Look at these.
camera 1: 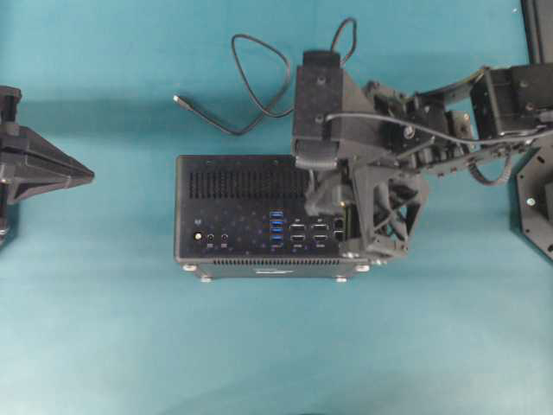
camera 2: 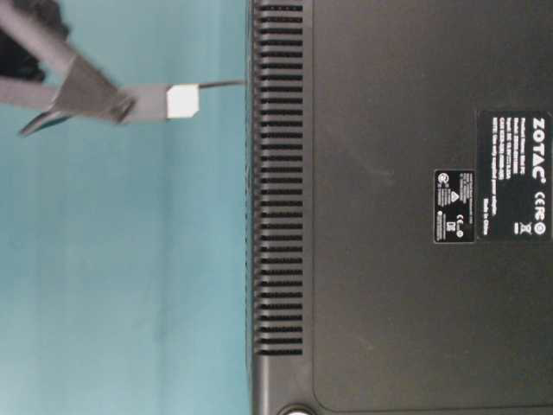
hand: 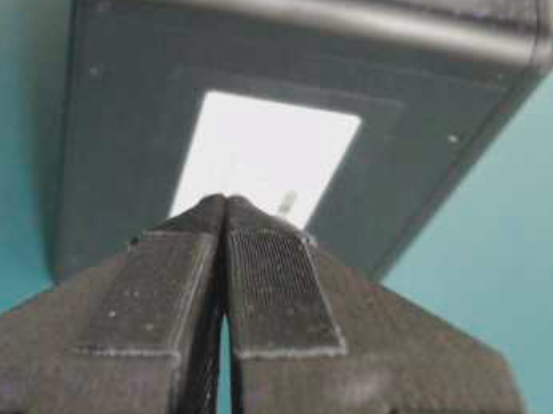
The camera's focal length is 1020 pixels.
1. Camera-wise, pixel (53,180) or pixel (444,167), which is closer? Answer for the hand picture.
pixel (444,167)
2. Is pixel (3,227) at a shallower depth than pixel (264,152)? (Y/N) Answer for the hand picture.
N
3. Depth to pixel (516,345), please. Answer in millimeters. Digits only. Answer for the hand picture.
430
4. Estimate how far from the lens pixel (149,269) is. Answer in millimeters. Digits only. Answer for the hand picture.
117
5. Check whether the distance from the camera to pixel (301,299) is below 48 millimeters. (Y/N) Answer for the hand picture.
N
